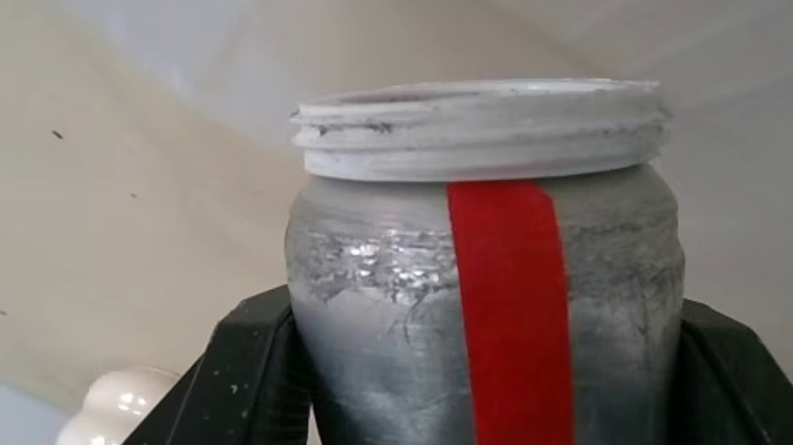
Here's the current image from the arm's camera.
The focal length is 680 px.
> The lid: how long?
4.0 cm
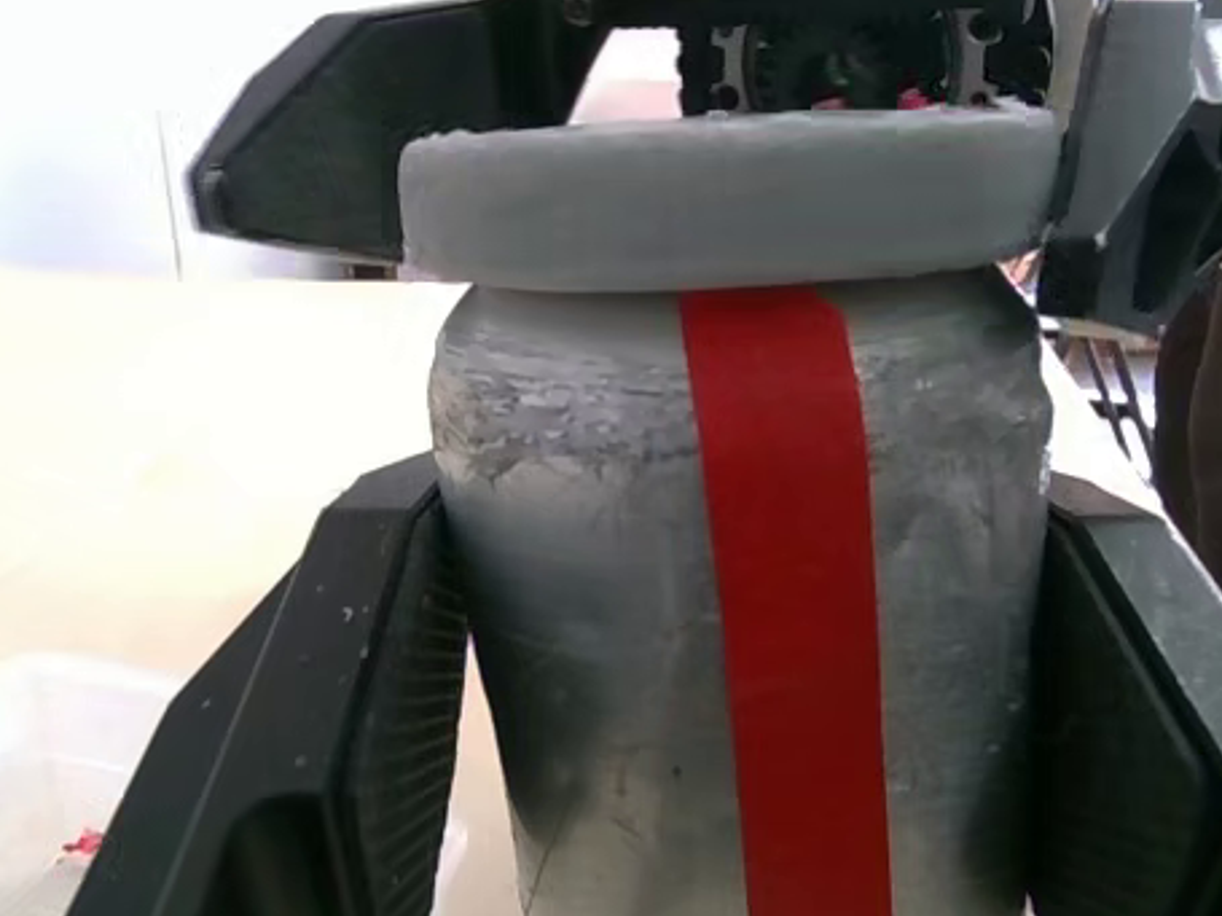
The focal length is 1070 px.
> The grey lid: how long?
4.4 cm
